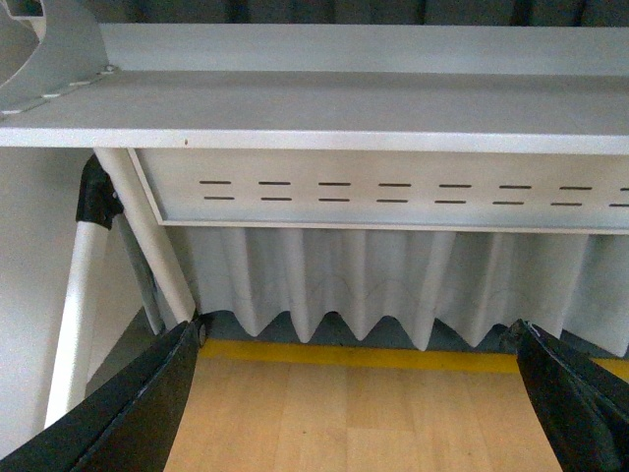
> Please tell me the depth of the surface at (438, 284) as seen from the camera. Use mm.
The camera is 695 millimeters from the surface at (438, 284).
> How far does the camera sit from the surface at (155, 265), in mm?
The depth is 649 millimeters.
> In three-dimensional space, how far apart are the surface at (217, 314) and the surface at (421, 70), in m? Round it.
They're about 0.62 meters apart.
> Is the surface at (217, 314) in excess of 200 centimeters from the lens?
Nope.
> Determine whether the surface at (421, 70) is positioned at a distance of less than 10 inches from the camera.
Nope.
